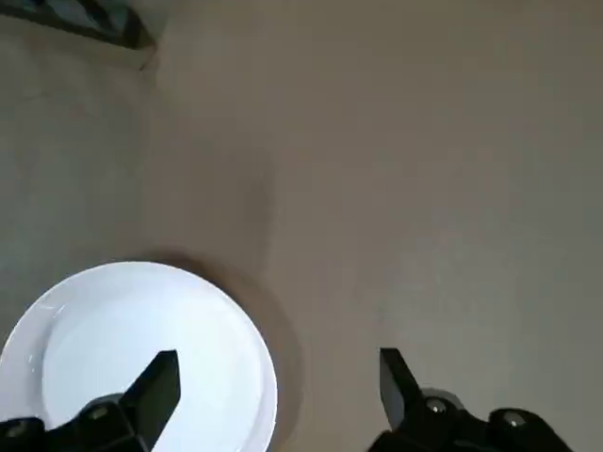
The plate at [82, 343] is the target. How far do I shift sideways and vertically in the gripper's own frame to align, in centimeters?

left: 15 centimeters, down: 4 centimeters

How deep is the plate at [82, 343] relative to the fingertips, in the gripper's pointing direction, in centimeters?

9 centimeters

